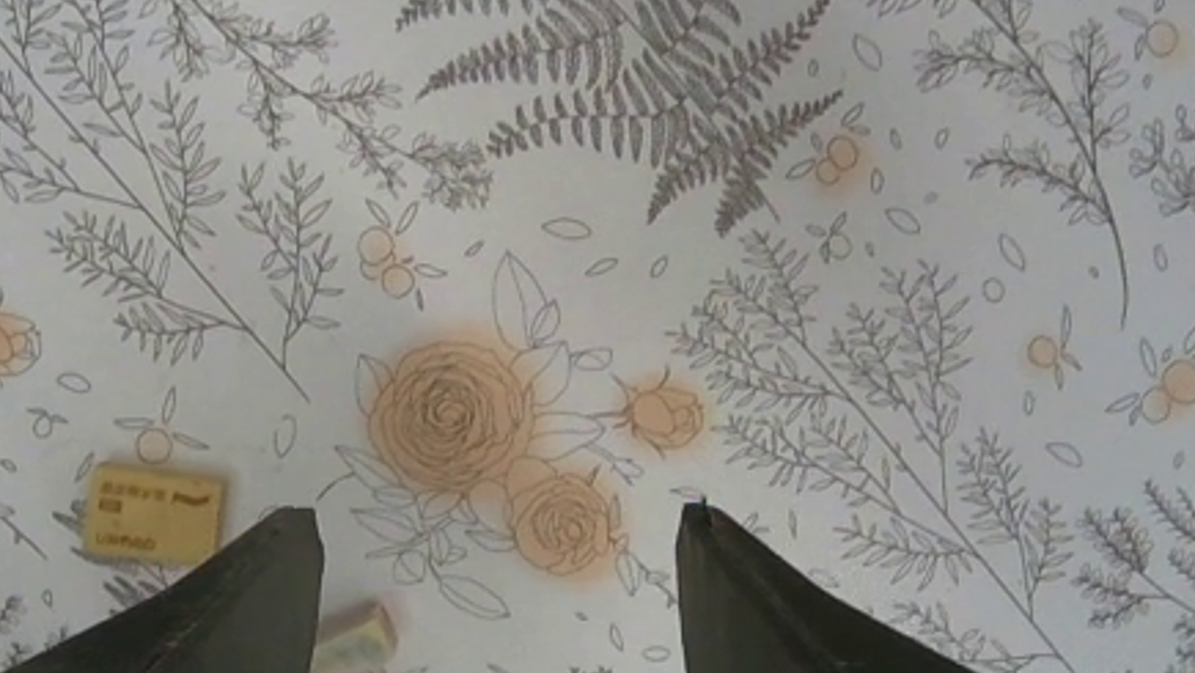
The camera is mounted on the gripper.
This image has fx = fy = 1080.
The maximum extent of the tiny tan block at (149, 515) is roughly 1.2 inches.
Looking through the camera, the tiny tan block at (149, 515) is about 10.5 inches away.
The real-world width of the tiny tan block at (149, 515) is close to 0.9 inches.
